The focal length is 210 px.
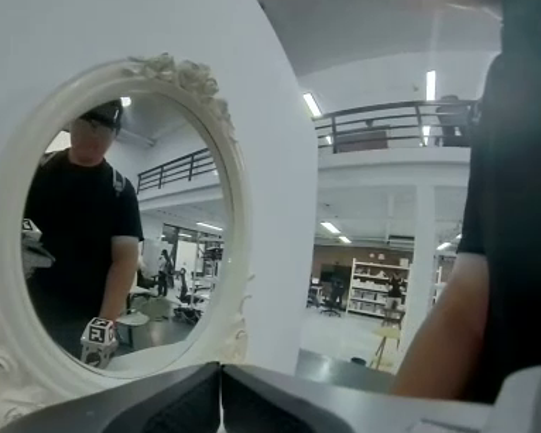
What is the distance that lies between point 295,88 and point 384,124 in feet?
8.10

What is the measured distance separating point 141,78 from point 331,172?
288.2 centimetres

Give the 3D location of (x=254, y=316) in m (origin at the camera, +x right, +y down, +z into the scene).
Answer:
(-0.038, 0.305, 0.609)

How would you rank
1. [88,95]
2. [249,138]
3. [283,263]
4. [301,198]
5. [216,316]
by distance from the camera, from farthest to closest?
[301,198] > [283,263] > [249,138] > [216,316] > [88,95]

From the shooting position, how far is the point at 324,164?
9.675 ft

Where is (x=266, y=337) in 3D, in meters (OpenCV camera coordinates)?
(0.002, 0.424, 0.683)

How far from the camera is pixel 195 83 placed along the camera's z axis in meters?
0.39

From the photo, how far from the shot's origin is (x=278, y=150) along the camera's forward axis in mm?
783

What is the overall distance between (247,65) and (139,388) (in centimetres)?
78.6

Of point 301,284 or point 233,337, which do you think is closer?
point 233,337

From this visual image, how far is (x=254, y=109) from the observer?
0.64 metres

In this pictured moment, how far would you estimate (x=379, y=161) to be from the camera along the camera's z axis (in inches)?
103.37

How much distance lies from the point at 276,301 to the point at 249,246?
30.7 centimetres

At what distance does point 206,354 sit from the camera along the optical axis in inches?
16.57

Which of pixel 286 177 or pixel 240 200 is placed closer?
pixel 240 200

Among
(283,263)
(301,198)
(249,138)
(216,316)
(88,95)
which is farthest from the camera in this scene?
(301,198)

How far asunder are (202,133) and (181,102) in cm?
9.5

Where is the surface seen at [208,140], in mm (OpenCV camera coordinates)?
(-140, -186, 494)

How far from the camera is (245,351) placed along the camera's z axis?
54.8 centimetres

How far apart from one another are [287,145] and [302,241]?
0.42 meters

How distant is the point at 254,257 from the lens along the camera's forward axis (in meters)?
0.61

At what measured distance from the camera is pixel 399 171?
2.59 m
